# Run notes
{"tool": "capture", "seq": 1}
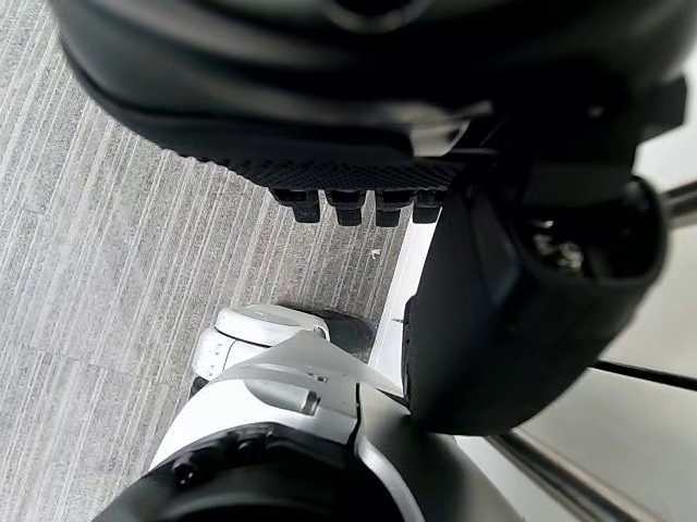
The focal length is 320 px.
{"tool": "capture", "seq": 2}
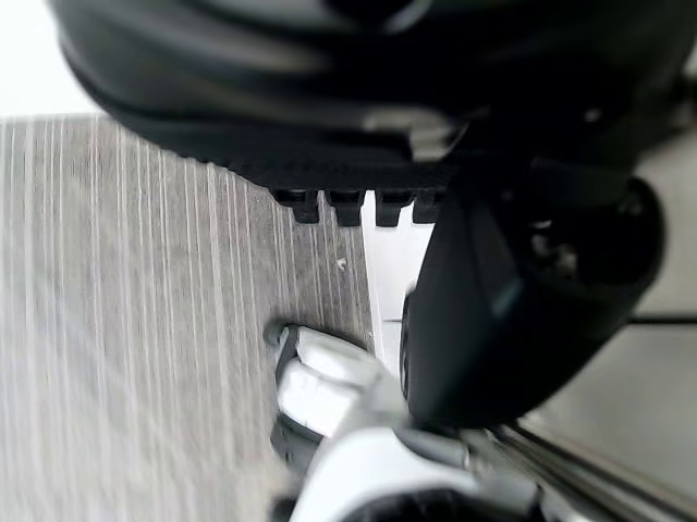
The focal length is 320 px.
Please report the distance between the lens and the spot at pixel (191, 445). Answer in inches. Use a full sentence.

The spot at pixel (191, 445) appears at a camera distance of 22.0in.

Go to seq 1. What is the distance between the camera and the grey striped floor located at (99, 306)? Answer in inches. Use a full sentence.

The z-distance from the camera to the grey striped floor located at (99, 306) is 23.0in.

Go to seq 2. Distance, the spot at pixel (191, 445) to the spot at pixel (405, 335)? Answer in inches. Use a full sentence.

The spot at pixel (405, 335) lies at a distance from the spot at pixel (191, 445) of about 24.6in.

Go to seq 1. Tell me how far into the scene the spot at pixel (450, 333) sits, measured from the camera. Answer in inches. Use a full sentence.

Looking through the camera, the spot at pixel (450, 333) is about 2.7in away.

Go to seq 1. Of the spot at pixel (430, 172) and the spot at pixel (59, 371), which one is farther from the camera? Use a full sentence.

Looking at the spot at pixel (59, 371) and the spot at pixel (430, 172), the one further back is the spot at pixel (59, 371).

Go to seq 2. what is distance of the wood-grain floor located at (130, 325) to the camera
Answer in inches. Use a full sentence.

By my estimate, the wood-grain floor located at (130, 325) is 22.3in from the camera.

